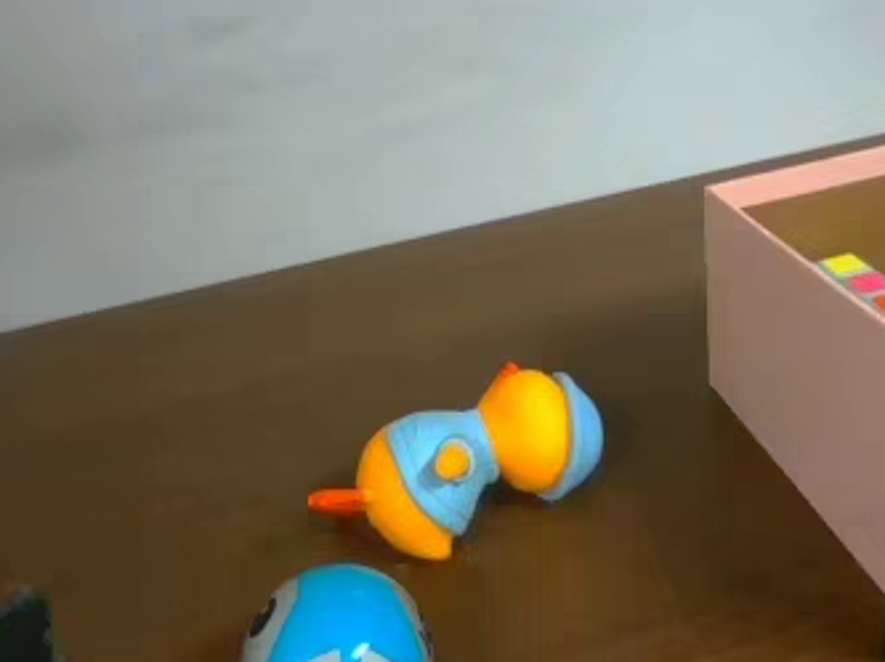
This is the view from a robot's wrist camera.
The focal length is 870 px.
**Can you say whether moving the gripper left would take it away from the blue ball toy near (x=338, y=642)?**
no

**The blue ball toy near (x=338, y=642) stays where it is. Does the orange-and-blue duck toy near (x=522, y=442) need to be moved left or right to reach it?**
left

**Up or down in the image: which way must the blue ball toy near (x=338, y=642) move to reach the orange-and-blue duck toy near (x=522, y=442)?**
up

